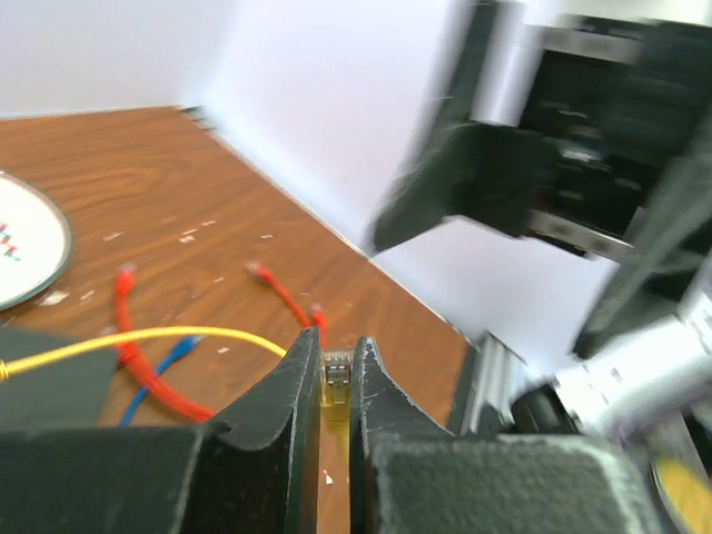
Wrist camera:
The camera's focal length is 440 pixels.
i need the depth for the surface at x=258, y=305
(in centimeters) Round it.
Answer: 57 centimeters.
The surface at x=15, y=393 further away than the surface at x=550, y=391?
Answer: No.
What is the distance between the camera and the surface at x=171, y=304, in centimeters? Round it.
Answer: 49 centimeters.
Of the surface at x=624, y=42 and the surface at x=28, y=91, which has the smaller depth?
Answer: The surface at x=624, y=42.
